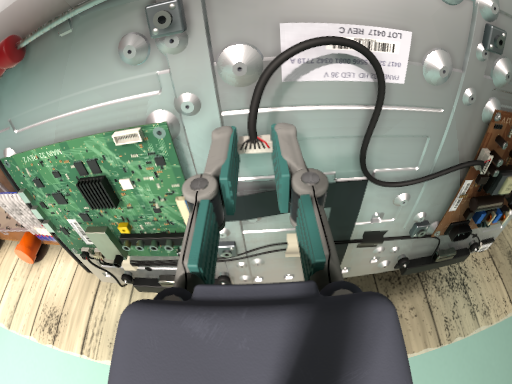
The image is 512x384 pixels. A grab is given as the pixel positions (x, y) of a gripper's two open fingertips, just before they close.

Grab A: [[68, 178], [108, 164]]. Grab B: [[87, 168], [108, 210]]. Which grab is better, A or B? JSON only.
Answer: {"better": "B", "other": "slips"}

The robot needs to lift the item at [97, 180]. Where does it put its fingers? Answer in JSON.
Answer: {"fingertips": [[72, 196], [130, 185]]}

